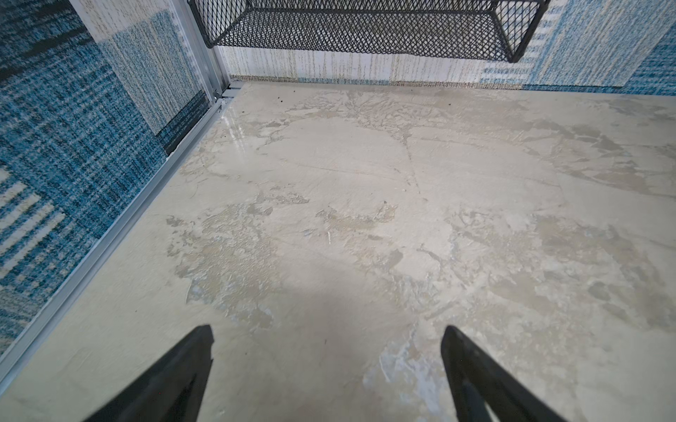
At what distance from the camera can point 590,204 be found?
0.211 m

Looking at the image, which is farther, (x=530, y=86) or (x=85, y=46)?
(x=530, y=86)

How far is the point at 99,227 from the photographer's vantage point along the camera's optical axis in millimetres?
276

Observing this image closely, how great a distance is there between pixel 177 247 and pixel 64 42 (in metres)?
0.219

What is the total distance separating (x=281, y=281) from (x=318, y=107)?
0.788ft

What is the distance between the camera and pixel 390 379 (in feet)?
0.467

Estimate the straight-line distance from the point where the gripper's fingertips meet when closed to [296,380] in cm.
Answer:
7.3

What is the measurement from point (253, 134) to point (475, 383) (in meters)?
0.300

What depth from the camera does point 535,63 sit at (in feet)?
1.132

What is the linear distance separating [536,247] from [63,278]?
1.462 feet

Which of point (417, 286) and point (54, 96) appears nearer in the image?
point (417, 286)

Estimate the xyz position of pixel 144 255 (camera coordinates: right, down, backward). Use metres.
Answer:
(-0.154, 0.042, -0.203)

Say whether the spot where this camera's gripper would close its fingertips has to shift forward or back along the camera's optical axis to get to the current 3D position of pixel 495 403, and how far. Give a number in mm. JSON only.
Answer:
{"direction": "back", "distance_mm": 25}

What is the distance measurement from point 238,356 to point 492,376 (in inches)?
5.60

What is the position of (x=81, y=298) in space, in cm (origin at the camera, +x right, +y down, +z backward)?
(-18.8, 6.9, -18.3)

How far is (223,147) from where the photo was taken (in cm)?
29.1

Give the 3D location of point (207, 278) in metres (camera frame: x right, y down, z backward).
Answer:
(-0.093, 0.055, -0.188)

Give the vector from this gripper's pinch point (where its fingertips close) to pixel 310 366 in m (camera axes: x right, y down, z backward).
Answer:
(-0.008, 0.045, -0.054)

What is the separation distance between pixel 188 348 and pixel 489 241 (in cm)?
21.5

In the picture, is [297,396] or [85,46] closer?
[297,396]

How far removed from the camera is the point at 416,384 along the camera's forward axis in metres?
0.140

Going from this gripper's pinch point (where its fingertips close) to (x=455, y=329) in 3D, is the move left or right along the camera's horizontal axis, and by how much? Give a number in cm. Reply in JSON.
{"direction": "right", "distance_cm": 5.0}

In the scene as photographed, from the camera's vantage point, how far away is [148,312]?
174 mm

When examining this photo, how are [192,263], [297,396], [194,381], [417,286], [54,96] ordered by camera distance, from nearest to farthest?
[194,381]
[297,396]
[417,286]
[192,263]
[54,96]

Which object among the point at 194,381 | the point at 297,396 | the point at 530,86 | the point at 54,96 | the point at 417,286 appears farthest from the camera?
the point at 530,86

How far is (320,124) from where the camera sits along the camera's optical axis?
309 mm

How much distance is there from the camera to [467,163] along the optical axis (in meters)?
0.251
